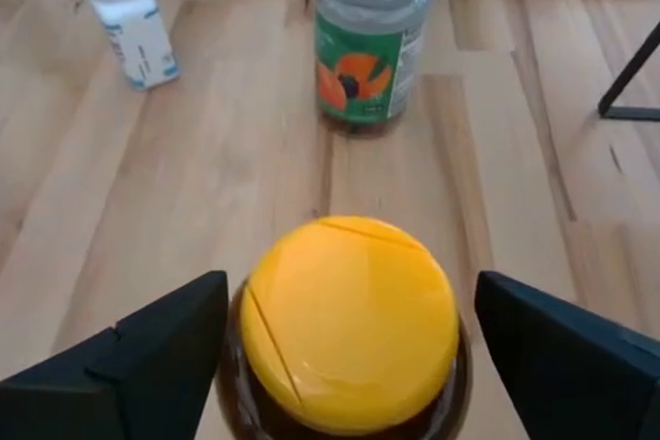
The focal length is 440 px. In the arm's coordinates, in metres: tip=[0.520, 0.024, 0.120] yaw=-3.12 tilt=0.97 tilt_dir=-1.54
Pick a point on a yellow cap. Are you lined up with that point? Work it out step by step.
Yellow cap: pixel (351, 311)
Spot straight below the gripper: (357, 286)
Offset right in the image ≈ -0.003 m
Offset up in the image ≈ -0.013 m
Image right, in the arm's axes = (cos(yaw), sin(yaw)) = (cos(-3.12), sin(-3.12)) = (-1.000, -0.022)
Image up, in the arm's axes = (-sin(yaw), cos(yaw)) = (0.022, -1.000)
Move = offset right · image right + offset up · image up = -0.003 · (-1.000, -0.022) + (-0.013) · (0.022, -1.000) = (0.003, 0.013) m
Goal = tip + move = (0.520, 0.024) + (0.003, 0.013) = (0.523, 0.037) m
Length of the move = √(0.003² + 0.013²) = 0.013 m
Lined up (within 0.02 m)? 0.013 < 0.02, so yes
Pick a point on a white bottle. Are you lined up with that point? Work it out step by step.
White bottle: pixel (136, 40)
Spot straight below the gripper: (357, 286)
Offset right in the image ≈ -0.129 m
Offset up in the image ≈ 0.211 m
Image right, in the arm's axes = (cos(yaw), sin(yaw)) = (cos(-3.12), sin(-3.12)) = (-1.000, -0.022)
Image up, in the arm's axes = (-sin(yaw), cos(yaw)) = (0.022, -1.000)
Move = offset right · image right + offset up · image up = -0.129 · (-1.000, -0.022) + 0.211 · (0.022, -1.000) = (0.134, -0.208) m
Goal = tip + move = (0.520, 0.024) + (0.134, -0.208) = (0.654, -0.184) m
Length of the move = √(0.134² + (-0.208)²) = 0.247 m
Lined up (within 0.02 m)? 0.247 ≥ 0.02, so no
